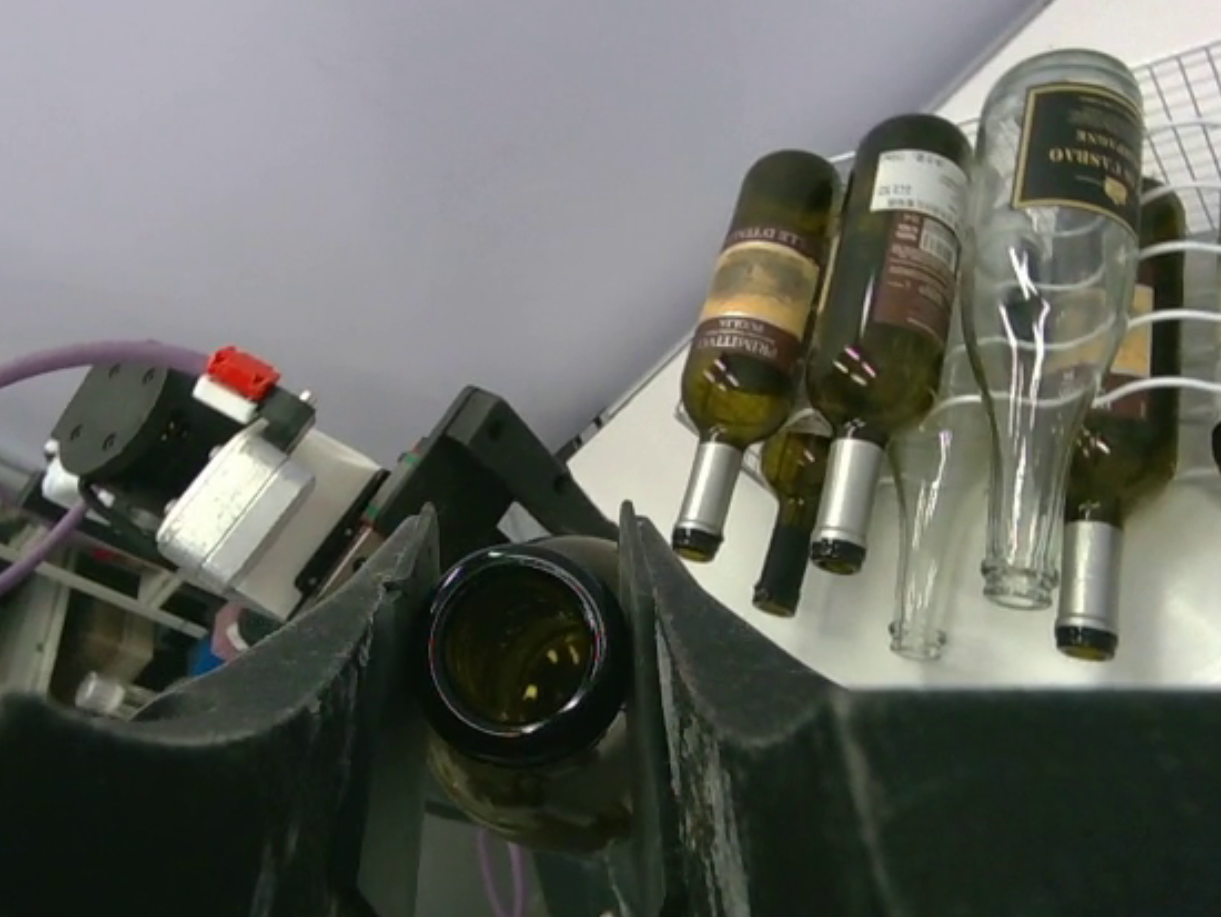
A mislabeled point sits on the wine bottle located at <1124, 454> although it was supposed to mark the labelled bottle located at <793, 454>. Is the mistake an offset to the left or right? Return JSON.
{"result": "right"}
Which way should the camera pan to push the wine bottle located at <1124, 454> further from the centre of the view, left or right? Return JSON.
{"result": "left"}
